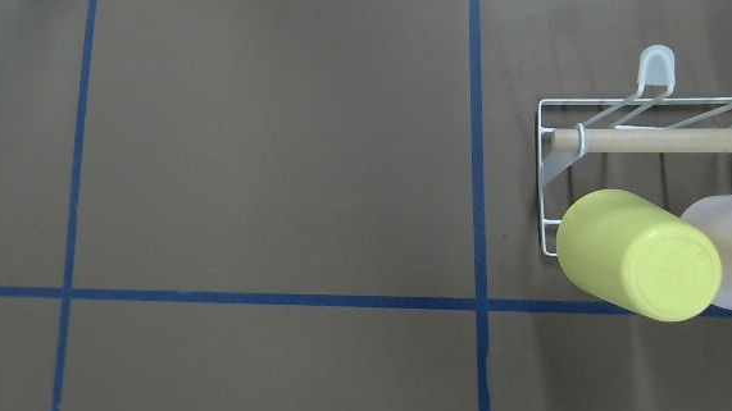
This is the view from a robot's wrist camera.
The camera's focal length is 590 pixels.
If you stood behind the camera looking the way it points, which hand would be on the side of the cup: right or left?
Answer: right
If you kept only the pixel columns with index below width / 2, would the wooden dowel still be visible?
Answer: no
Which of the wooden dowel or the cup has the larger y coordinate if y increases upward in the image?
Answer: the wooden dowel
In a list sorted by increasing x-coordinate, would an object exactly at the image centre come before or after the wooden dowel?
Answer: before
